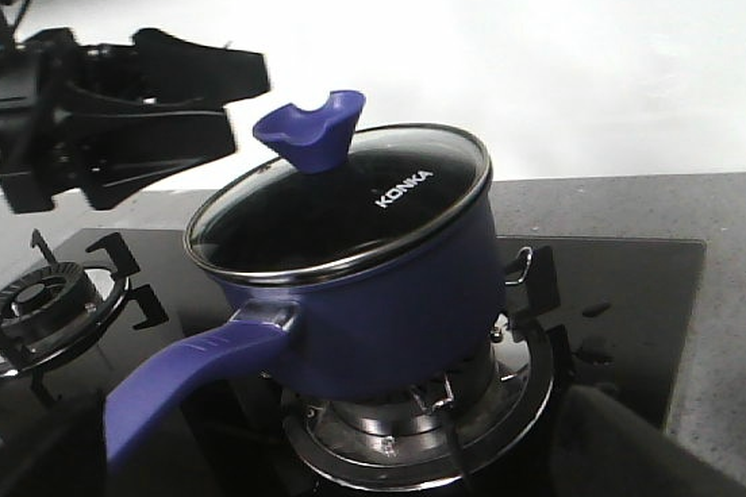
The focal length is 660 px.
Q1. Lateral offset, tool tip to the blue knob @ [314, 139]?
A1. Left: 1.3 cm.

Q2. From the wrist camera view, how far is the pot @ [353, 261] from the fingertips?
A) 18.8 cm
B) 9.7 cm
C) 2.6 cm
D) 5.0 cm
A2. A

Q3. How far is the blue knob @ [314, 139] in front of your fingers, counting only the gripper's forward direction?
A) 24.4 cm
B) 47.1 cm
C) 90.9 cm
A3. A

Q4. How much up or down, in end-effector terms, separates the jaws' aim from the blue knob @ [314, 139]?
A4. Up: 0.7 cm.

